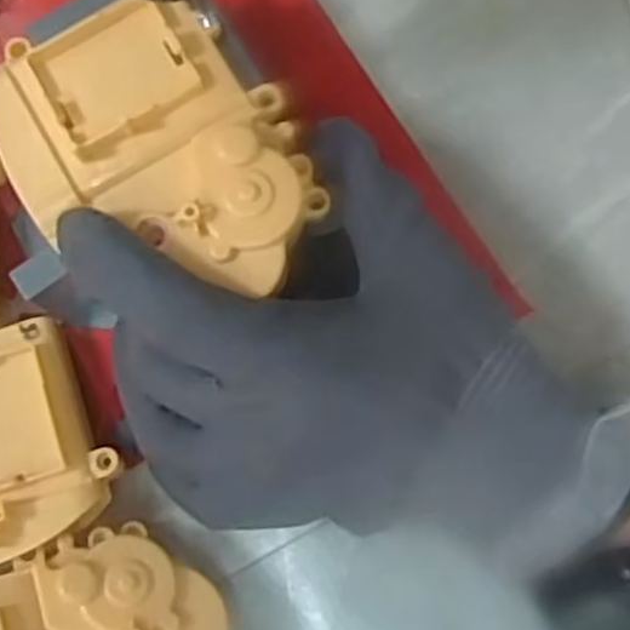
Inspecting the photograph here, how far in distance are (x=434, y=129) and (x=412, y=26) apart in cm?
3.9

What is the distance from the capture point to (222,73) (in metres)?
0.250

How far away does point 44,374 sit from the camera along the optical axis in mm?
266

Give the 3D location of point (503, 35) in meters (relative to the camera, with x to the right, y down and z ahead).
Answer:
(0.063, -0.094, 0.312)

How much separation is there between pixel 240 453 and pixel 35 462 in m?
0.062

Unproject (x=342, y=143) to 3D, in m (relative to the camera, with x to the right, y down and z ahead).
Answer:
(0.007, -0.049, 0.258)

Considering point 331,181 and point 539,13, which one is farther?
point 539,13

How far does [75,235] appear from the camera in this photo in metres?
0.237

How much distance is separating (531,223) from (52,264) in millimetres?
153

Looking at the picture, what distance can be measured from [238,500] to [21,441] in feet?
0.219

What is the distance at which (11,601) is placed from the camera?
24.8 centimetres

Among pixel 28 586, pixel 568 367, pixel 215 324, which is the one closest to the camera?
pixel 215 324

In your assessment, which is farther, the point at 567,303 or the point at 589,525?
the point at 567,303

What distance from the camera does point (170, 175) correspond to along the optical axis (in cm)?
24.7

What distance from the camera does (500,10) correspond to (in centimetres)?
31.5

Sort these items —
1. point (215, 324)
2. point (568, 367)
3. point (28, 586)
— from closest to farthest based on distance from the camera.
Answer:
point (215, 324) → point (28, 586) → point (568, 367)

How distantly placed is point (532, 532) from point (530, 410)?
31 millimetres

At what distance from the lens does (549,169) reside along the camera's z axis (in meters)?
0.306

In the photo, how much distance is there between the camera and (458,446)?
0.232 m

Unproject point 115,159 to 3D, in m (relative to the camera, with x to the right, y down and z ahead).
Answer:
(-0.055, -0.043, 0.247)

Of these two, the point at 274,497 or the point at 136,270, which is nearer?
the point at 136,270

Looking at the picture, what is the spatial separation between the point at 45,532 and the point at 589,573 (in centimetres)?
14.7

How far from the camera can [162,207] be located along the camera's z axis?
0.246m
